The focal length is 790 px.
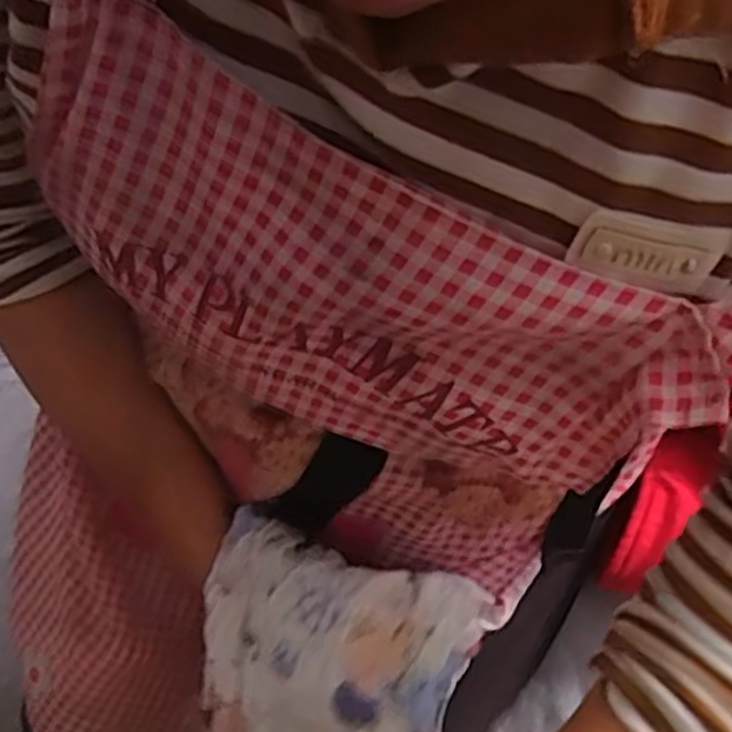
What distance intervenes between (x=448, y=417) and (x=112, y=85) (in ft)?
0.53

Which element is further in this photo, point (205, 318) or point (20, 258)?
point (20, 258)

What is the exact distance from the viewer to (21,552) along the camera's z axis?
0.56 meters

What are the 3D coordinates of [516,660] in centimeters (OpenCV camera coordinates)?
(10.1, 19.8, 51.9)

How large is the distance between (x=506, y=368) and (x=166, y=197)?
135 mm

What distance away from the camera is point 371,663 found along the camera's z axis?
1.281ft

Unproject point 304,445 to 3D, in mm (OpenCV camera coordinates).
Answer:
(-30, 39, 384)

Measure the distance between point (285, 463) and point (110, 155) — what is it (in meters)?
0.18

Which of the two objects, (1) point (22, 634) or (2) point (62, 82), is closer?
(2) point (62, 82)

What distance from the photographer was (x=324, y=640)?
0.39 metres

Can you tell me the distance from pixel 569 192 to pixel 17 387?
44.49 inches

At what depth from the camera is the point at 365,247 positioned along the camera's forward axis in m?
0.26

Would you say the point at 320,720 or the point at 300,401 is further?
the point at 320,720

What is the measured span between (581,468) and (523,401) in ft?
0.15

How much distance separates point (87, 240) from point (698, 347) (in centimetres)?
22.3

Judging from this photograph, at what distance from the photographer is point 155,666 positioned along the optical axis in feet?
1.75

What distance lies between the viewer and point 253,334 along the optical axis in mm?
293

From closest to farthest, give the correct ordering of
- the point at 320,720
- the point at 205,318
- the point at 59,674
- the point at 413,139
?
1. the point at 413,139
2. the point at 205,318
3. the point at 320,720
4. the point at 59,674

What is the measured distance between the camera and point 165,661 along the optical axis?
533 mm

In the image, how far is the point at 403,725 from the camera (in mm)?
391

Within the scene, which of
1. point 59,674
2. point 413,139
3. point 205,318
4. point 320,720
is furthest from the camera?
point 59,674

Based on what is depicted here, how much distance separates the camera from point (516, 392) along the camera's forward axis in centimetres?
29.4

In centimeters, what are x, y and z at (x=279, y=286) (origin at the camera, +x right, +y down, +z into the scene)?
(-3.0, -2.6, 27.4)
